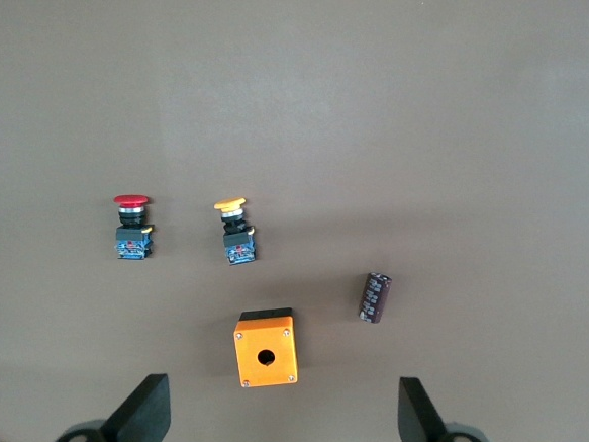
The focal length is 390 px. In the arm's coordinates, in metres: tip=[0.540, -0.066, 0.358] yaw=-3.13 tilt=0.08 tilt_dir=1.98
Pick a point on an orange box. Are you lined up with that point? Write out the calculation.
Orange box: pixel (266, 351)
Going straight down, the gripper lands at: (294, 239)
Gap right in the image ~ -0.040 m
Gap up in the image ~ -0.137 m
Image right, in the arm's axes = (cos(yaw), sin(yaw)) = (cos(-3.13), sin(-3.13)) = (-1.000, -0.012)
Image up, in the arm's axes = (-sin(yaw), cos(yaw)) = (0.012, -1.000)
Move = gap right * image right + gap up * image up = -0.040 * (-1.000, -0.012) + (-0.137) * (0.012, -1.000) = (0.038, 0.137) m
New position = tip + move = (0.540, -0.066) + (0.038, 0.137) = (0.578, 0.071) m
Length of the move = sqrt(0.038**2 + 0.137**2) = 0.142 m
Lined up (within 0.02 m)? 0.142 >= 0.02, so no
